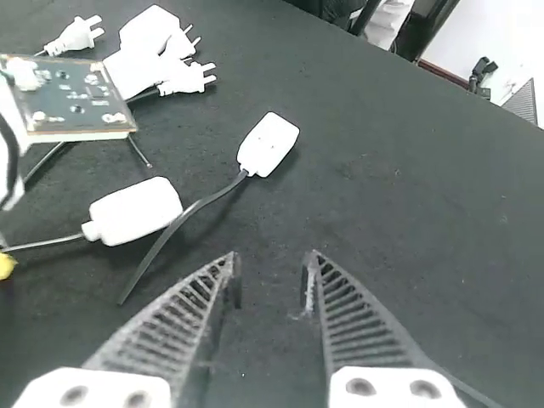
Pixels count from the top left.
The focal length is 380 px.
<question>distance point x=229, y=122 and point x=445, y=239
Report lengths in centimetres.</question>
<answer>Roughly 18.3 cm.</answer>
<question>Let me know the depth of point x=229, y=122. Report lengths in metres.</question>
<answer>Roughly 0.296 m.</answer>
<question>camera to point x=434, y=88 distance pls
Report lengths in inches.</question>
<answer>Roughly 14.6 in.</answer>
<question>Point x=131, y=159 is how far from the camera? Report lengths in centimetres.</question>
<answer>Roughly 26.1 cm.</answer>
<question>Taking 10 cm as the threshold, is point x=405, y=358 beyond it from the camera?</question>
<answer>No.</answer>
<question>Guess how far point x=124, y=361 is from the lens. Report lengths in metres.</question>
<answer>Roughly 0.081 m.</answer>
